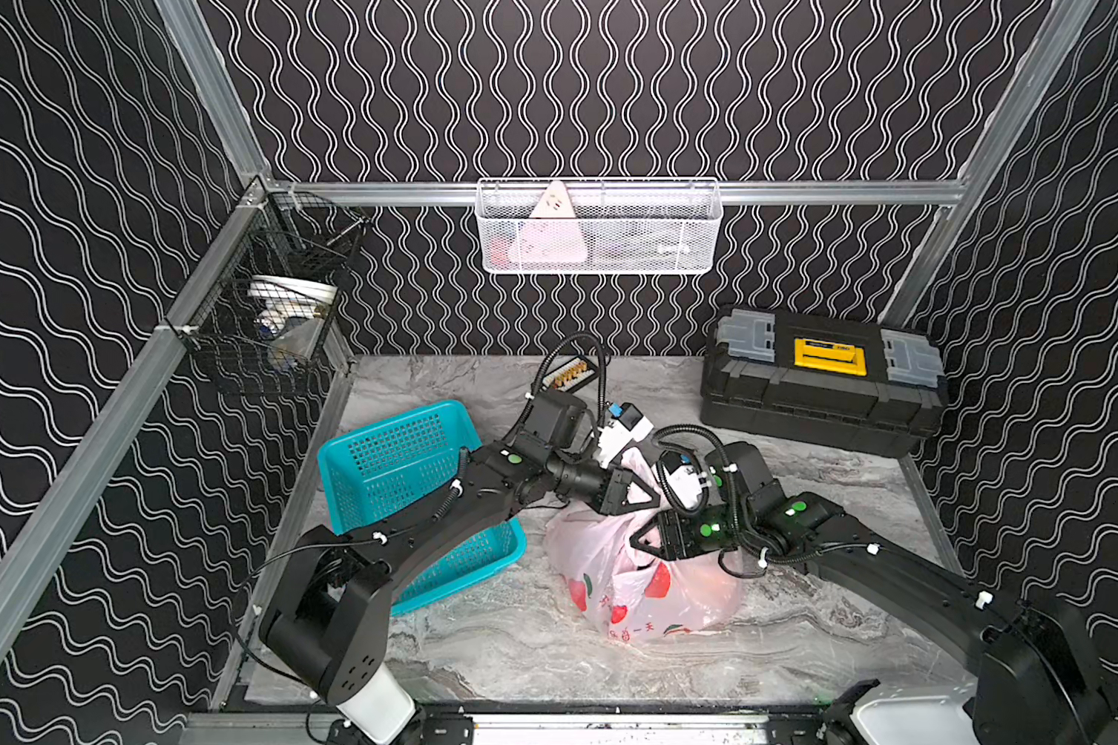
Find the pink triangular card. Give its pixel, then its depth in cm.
(535, 241), 88.9 cm
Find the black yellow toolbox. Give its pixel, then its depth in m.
(892, 379), 0.952 m
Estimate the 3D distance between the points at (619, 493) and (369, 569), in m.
0.35
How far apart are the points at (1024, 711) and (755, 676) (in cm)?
44.8
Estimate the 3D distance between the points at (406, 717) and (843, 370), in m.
0.86
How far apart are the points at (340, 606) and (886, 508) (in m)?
0.93
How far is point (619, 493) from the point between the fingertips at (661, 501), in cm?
7.4
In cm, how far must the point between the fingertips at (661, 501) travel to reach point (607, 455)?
10.8
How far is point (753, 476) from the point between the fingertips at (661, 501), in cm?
14.9
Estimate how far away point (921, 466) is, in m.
1.09
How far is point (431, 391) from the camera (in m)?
1.18
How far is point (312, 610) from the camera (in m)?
0.48
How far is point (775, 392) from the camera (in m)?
0.97
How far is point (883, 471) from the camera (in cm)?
105.0
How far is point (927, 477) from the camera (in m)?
1.08
